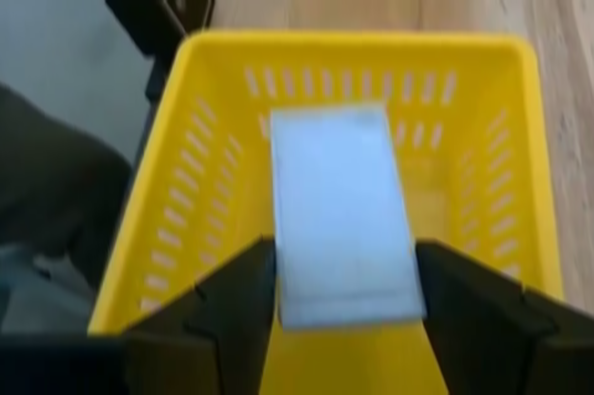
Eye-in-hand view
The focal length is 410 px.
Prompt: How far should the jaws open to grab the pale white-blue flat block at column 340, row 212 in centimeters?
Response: About 3.3 centimetres.

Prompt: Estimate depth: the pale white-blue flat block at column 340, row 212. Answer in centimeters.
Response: About 10.1 centimetres.

